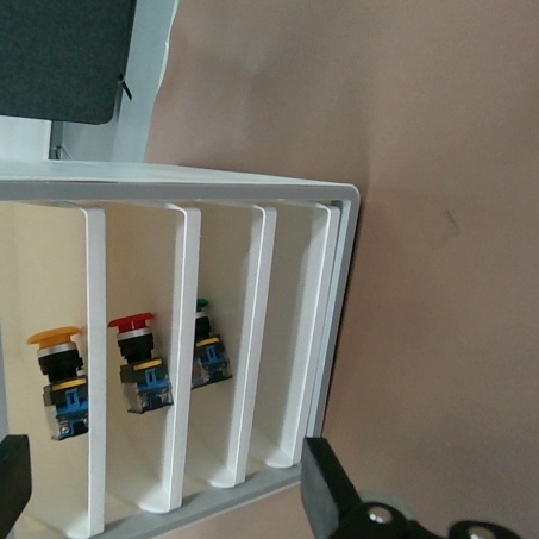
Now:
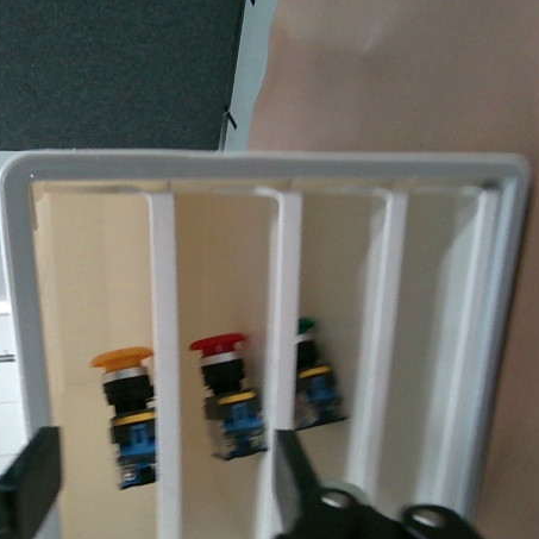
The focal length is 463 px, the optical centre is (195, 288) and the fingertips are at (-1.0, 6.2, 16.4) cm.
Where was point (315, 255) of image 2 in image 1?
[209, 248]
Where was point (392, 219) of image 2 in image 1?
[265, 227]
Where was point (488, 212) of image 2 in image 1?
[333, 223]
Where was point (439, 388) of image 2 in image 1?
[299, 352]
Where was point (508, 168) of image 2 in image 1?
[346, 194]
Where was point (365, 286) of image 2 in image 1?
[246, 276]
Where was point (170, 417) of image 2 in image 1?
[99, 382]
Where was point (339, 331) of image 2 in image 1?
[227, 309]
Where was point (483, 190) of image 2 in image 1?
[330, 207]
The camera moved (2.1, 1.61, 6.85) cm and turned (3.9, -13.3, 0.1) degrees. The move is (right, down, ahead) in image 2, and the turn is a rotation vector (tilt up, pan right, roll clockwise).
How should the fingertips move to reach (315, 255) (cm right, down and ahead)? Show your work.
Match in image 1: (209, 248)
Lens distortion: small
Without the rotation = (209, 248) rotated by (-3.9, 13.3, -0.1) degrees = (319, 279)
Disparity in y = 279 - 255 = 24 px
Pixels from centre = 279 - 288 = -9 px
Depth = (focal length × move down - pixels from centre × move ahead) / disparity = (463 × 1.61 - (-9) × 6.85) / 24 = (745.43 - (-61.65)) / 24 = 807.08 / 24 = 33.6 cm
Right of the camera = (x - centre x) × depth / focal length = (315 - 195) × 33.6 / 463 = 8.7 cm
Down from the camera = (y - centre y) × depth / focal length = (255 - 288) × 33.6 / 463 = -2.4 cm
From the fingertips = (right, down, depth) - fingertips = (8.7, -2.4, 33.6) - (-1.0, 6.2, 16.4) = (9.7, -8.6, 17.2) cm
Would closing now pinch that exact spot? no
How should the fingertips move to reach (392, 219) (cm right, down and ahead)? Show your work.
Match in image 1: (265, 227)
Lens distortion: small
Without the rotation = (265, 227) rotated by (-3.9, 13.3, -0.1) degrees = (380, 256)
Disparity in y = 256 - 219 = 37 px
Pixels from centre = 256 - 288 = -32 px
Depth = (focal length × move down - pixels from centre × move ahead) / disparity = (463 × 1.61 - (-32) × 6.85) / 37 = (745.43 - (-219.2)) / 37 = 964.63 / 37 = 26.1 cm
Right of the camera = (x - centre x) × depth / focal length = (392 - 195) × 26.1 / 463 = 11.1 cm
Down from the camera = (y - centre y) × depth / focal length = (219 - 288) × 26.1 / 463 = -3.9 cm
From the fingertips = (right, down, depth) - fingertips = (11.1, -3.9, 26.1) - (-1.0, 6.2, 16.4) = (12.1, -10.1, 9.7) cm
Would closing now pinch that exact spot? no
